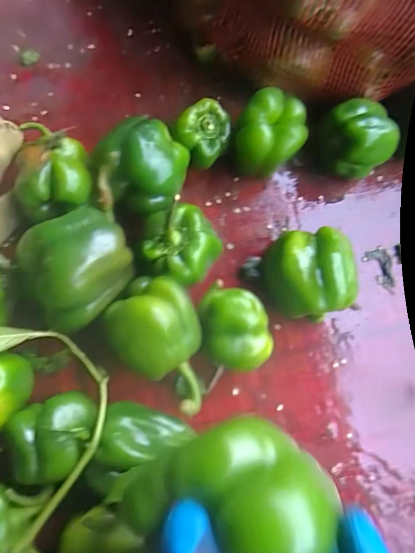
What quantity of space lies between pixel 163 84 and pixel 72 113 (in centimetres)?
11.6

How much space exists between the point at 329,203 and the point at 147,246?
242 millimetres

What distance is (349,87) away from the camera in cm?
45.1

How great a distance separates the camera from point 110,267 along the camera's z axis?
344 mm

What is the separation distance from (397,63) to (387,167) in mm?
127

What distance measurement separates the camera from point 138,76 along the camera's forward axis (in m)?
0.481

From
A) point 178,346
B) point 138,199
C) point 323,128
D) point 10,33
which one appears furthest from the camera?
point 10,33

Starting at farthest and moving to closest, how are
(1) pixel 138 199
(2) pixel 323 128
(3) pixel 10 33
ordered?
(3) pixel 10 33 → (2) pixel 323 128 → (1) pixel 138 199

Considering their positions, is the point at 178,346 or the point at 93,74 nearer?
the point at 178,346

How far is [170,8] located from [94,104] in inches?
5.68

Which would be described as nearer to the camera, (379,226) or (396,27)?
(396,27)

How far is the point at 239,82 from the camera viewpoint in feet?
1.509

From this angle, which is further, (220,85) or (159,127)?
(220,85)

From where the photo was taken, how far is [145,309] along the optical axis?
13.38 inches

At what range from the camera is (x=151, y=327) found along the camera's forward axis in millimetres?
334

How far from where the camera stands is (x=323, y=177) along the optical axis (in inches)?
18.70

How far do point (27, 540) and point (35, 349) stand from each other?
0.475 feet

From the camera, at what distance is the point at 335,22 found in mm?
383

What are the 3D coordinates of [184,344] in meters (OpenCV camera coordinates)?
(-0.021, 0.060, 0.348)

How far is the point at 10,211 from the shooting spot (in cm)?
36.2

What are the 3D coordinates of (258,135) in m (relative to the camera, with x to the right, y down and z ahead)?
(0.053, -0.145, 0.407)

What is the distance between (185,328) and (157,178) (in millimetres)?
139

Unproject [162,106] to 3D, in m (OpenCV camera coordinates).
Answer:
(-0.055, -0.205, 0.477)
